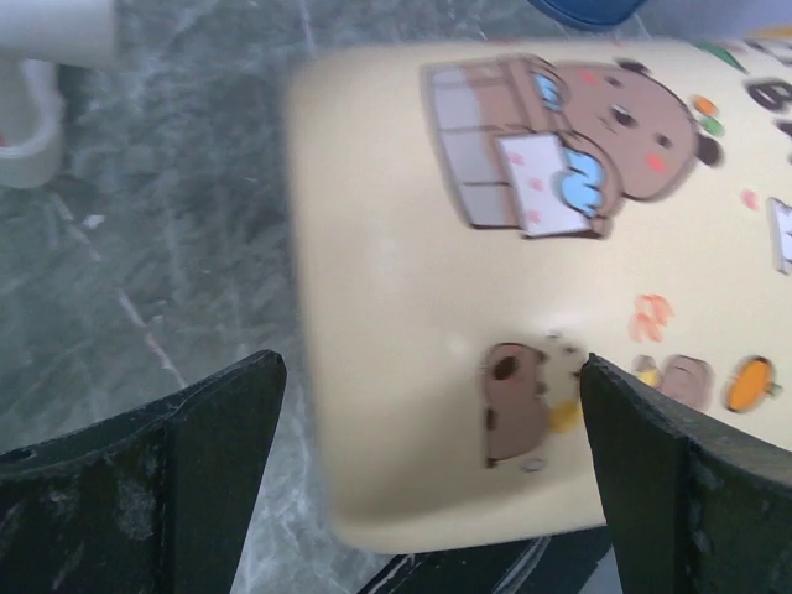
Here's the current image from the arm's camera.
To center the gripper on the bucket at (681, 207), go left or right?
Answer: Right.
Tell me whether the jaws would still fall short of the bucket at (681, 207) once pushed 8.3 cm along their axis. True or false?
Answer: False.
